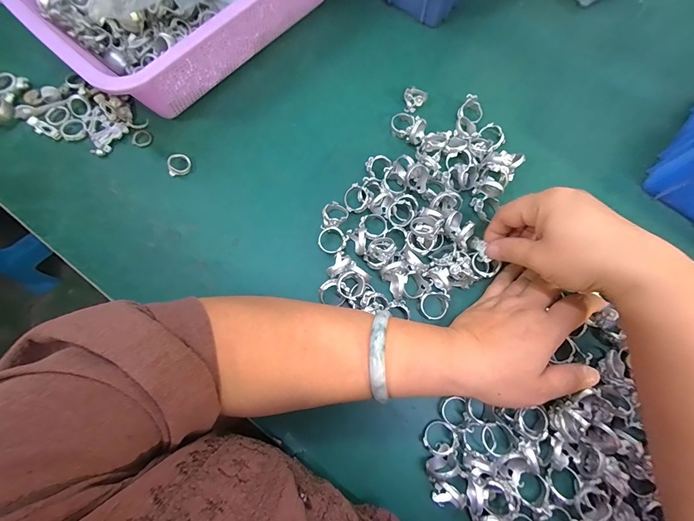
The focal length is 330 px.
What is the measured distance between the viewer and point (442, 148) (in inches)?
12.75

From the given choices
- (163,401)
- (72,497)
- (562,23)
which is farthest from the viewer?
(562,23)

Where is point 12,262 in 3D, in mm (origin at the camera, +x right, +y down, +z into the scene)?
(-882, 5, 858)

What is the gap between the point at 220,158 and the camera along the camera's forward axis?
0.337 meters

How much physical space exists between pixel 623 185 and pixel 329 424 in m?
0.369

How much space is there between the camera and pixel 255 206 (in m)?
0.327

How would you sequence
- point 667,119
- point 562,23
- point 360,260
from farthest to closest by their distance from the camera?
point 562,23 > point 667,119 > point 360,260

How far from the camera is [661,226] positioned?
318mm

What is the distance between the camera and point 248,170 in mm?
336

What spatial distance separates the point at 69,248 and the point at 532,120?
0.481 m

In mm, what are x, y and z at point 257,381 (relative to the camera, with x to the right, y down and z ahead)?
(-60, 81, 218)

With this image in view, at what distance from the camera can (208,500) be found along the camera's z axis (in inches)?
6.56

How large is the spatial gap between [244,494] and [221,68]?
374 millimetres

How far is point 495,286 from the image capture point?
291mm

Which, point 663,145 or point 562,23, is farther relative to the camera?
point 562,23

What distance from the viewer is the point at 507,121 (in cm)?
34.7

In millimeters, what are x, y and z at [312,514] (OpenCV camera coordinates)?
(-20, 148, 190)

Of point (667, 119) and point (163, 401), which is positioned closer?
point (163, 401)

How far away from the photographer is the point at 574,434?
25.7 centimetres

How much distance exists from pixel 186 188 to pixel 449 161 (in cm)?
26.6

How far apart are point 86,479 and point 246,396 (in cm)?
8.9

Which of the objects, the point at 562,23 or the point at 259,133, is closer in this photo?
the point at 259,133

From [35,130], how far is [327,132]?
0.298m
